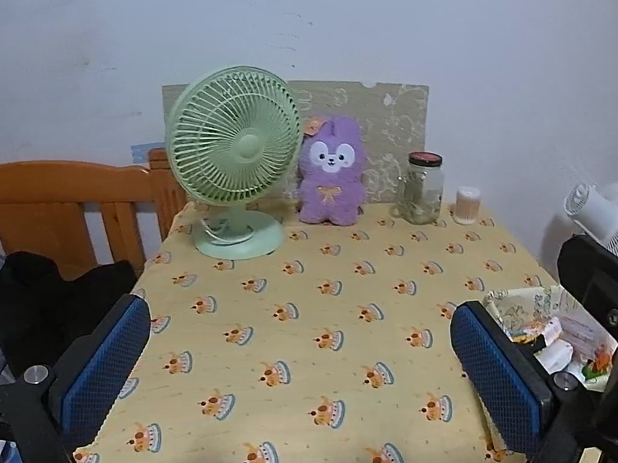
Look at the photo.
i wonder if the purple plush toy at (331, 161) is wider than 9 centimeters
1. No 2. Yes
2.
